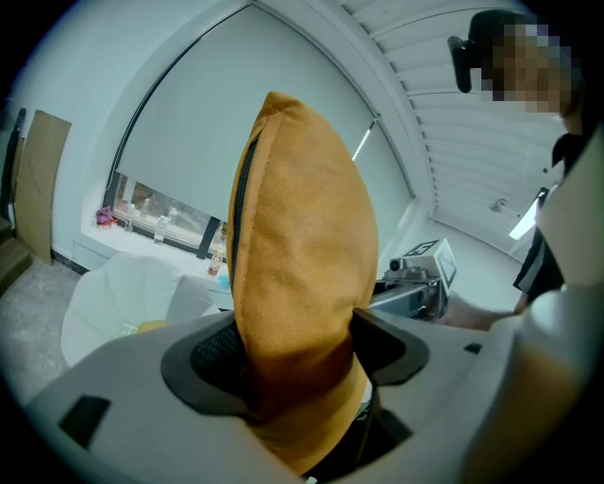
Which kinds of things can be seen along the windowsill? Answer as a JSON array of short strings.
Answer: ["clear bottles", "small pink-purple object"]
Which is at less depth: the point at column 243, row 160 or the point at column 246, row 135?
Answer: the point at column 243, row 160
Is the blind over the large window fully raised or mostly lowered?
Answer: The blind is mostly lowered, leaving a gap at the bottom.
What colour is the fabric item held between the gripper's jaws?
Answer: The fabric item is mustard orange.
